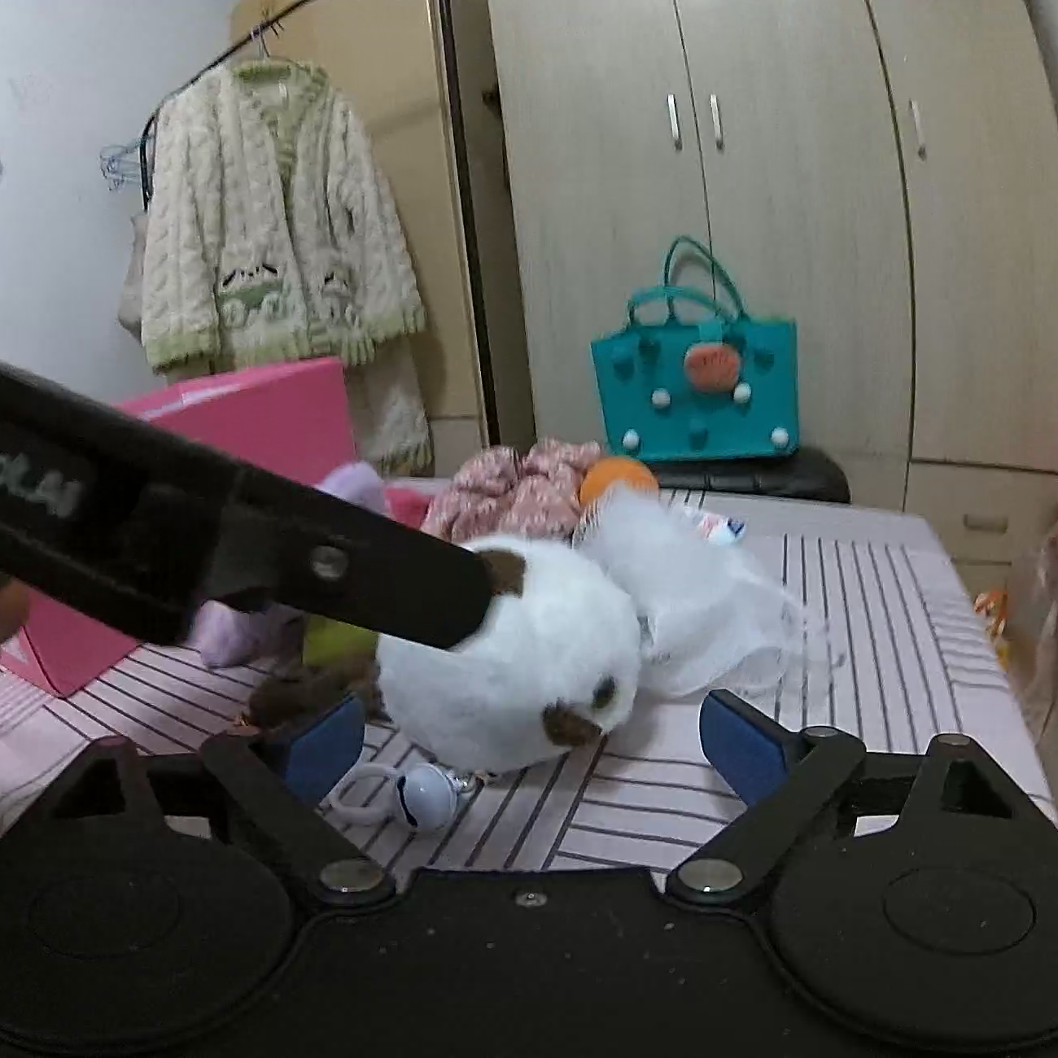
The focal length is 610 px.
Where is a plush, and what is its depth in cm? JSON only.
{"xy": [546, 677], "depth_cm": 15.7}
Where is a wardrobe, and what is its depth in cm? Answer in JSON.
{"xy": [867, 159], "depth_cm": 69.8}
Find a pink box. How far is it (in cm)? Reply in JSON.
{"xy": [284, 417], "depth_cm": 38.4}
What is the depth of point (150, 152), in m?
1.003
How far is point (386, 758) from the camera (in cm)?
19.8
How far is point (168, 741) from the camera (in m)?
0.207
